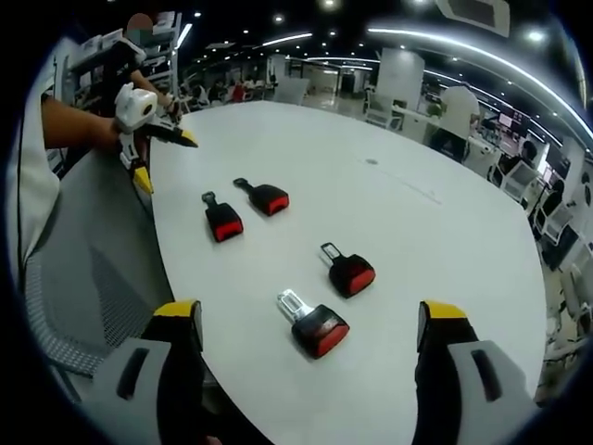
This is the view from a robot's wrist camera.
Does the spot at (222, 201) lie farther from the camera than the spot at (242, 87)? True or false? False
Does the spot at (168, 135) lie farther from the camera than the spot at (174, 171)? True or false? False
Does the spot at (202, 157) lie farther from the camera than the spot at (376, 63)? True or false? False
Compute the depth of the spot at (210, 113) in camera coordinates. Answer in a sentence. It's about 1277 mm away.
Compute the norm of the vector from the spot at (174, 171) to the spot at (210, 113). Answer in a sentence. I get 1095 mm.
